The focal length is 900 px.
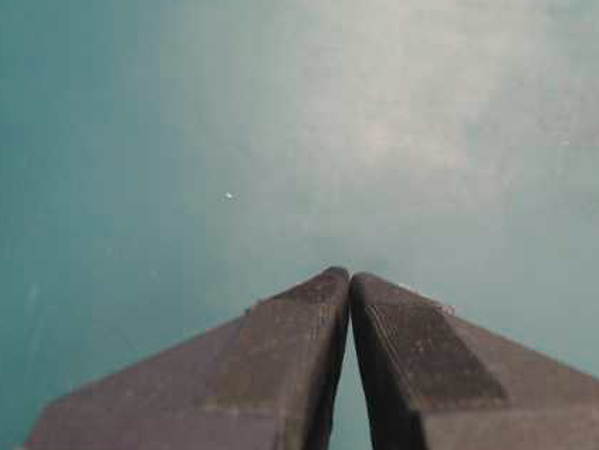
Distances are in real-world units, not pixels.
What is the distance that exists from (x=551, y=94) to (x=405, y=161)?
49 millimetres

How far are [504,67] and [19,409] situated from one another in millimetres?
157

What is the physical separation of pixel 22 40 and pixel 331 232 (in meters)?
0.108

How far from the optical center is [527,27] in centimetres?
26.5

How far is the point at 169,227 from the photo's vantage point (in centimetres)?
21.8

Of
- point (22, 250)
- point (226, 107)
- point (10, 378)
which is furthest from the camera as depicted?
point (226, 107)

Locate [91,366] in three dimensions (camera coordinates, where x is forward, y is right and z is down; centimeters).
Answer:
(19.4, -4.5, 3.0)

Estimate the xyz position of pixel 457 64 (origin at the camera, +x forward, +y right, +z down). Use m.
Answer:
(0.255, 0.045, -0.045)

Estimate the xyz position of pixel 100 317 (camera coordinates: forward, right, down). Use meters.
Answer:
(0.202, -0.044, 0.021)

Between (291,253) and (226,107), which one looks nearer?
(291,253)

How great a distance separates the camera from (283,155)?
0.764ft

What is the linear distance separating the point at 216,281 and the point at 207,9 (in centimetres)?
9.6

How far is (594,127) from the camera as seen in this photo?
24.1 centimetres

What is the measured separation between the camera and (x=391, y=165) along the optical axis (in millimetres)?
231

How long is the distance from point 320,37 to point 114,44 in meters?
0.058

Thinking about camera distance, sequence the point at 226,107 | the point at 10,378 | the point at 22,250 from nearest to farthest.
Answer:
the point at 10,378, the point at 22,250, the point at 226,107

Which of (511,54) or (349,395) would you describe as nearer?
(349,395)

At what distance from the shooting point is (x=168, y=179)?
227mm

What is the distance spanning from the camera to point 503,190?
22.7 cm

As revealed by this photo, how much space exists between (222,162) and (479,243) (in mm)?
68

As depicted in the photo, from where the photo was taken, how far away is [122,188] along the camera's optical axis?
0.225 metres

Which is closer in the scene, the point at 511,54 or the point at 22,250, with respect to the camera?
the point at 22,250

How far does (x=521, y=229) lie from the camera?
0.720 feet
